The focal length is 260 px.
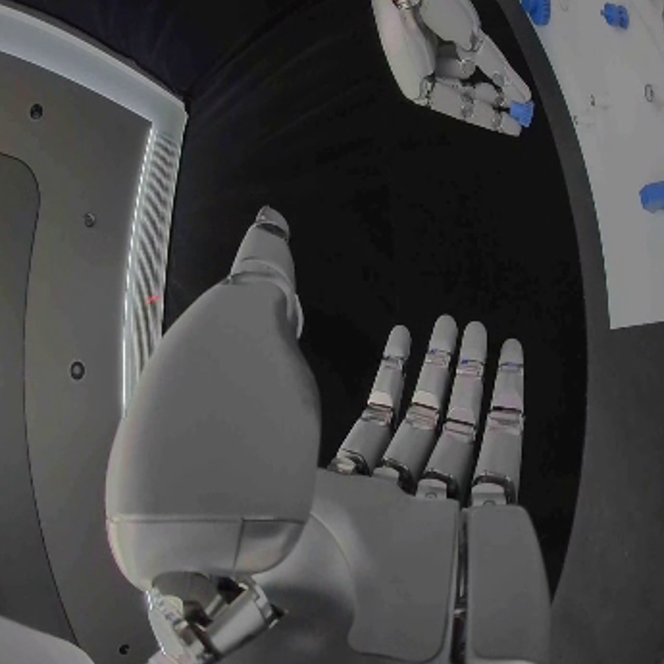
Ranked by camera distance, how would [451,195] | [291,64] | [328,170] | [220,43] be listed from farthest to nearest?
[220,43] → [291,64] → [328,170] → [451,195]

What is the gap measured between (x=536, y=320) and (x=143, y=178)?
71.77 inches

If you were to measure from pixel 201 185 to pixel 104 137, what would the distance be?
688 mm

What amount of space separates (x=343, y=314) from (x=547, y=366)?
0.509 m

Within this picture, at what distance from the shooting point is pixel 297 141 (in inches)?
33.12

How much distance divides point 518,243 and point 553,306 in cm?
13.5

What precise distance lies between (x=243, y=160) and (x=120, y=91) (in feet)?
3.475

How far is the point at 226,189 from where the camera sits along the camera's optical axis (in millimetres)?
1039

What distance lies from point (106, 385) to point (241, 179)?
1.065 m

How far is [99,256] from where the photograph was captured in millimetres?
997

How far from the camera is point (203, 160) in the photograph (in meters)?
1.187

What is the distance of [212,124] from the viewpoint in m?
1.176

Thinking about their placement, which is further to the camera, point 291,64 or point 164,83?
point 164,83

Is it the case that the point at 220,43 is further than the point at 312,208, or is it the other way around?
the point at 220,43

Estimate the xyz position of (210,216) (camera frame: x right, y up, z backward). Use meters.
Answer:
(-0.561, 0.430, -1.087)

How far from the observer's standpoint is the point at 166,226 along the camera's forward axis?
1295 mm

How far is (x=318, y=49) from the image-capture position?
82.9cm

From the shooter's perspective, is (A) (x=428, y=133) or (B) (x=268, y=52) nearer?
(A) (x=428, y=133)

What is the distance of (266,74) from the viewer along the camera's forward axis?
0.980m

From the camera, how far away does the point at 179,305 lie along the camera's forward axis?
117.3 centimetres

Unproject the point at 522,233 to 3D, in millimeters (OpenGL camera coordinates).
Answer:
(428, 171, -480)

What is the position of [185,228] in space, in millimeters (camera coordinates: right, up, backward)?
(-775, 442, -1211)

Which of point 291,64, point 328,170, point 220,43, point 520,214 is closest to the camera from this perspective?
point 520,214
